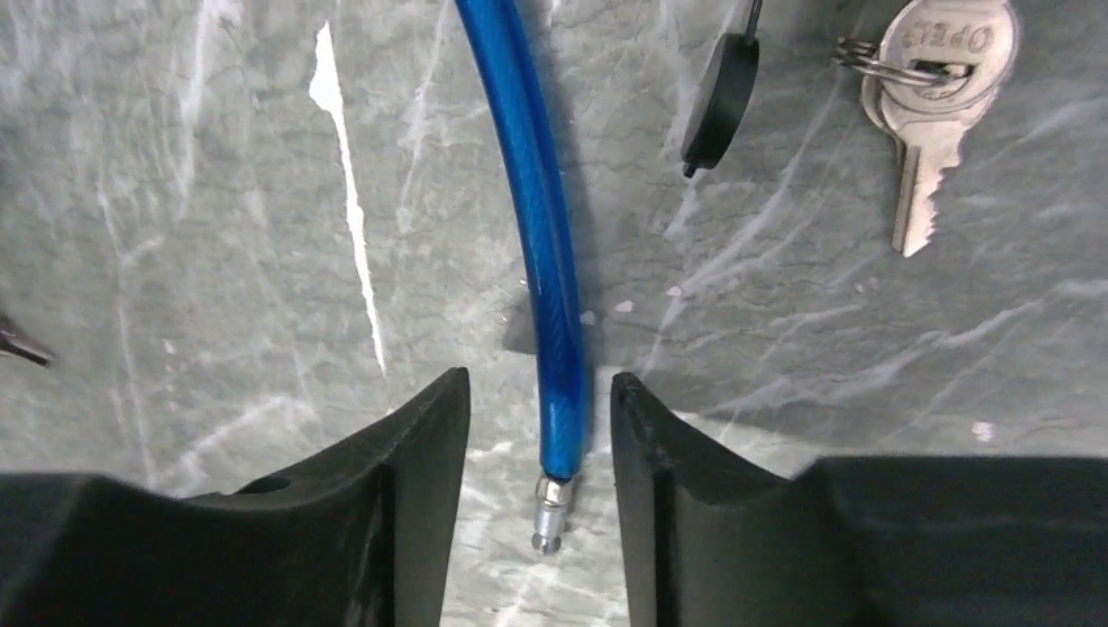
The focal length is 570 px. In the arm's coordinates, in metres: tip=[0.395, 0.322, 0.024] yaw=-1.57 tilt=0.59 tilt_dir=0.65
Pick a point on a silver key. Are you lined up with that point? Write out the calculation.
Silver key: pixel (951, 35)
Going straight down, the gripper lands at: (542, 382)
Error right in the picture ≈ 0.073 m
Error up in the picture ≈ 0.081 m
Picture right, in the arm's axes = (cos(yaw), sin(yaw)) = (cos(-1.57), sin(-1.57)) = (0.001, -1.000)
Picture up, in the arm's axes = (-sin(yaw), cos(yaw)) = (1.000, 0.001)
Move = error right × picture right + error up × picture up = 0.073 × (0.001, -1.000) + 0.081 × (1.000, 0.001) = (0.081, -0.073) m
Goal = tip + move = (0.395, 0.322) + (0.081, -0.073) = (0.476, 0.249) m
Length of the move = √(0.081² + (-0.073)²) = 0.109 m
Lined up (within 0.02 m)? 0.109 ≥ 0.02, so no
